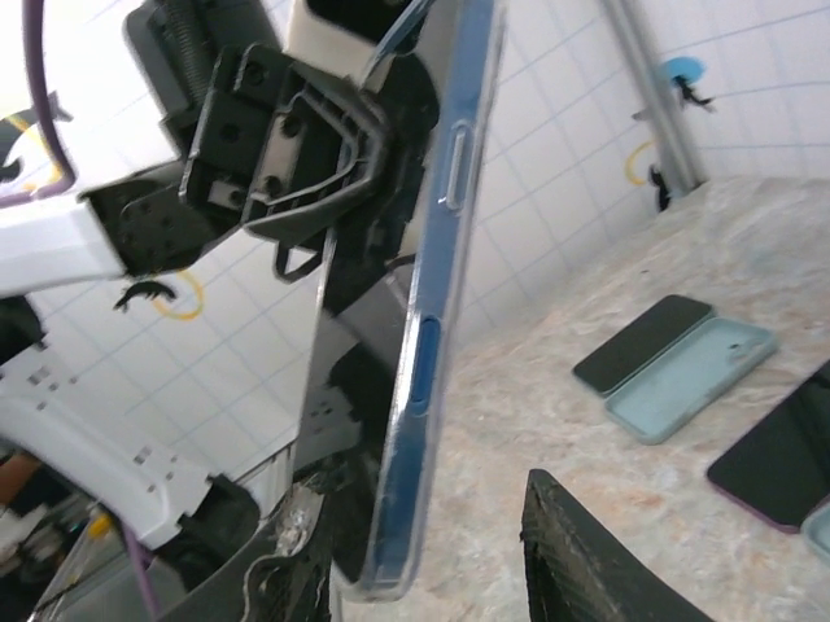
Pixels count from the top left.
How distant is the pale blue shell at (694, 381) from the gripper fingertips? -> 42.8 centimetres
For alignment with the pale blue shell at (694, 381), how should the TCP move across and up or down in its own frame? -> 23.7 centimetres right / 17.9 centimetres down
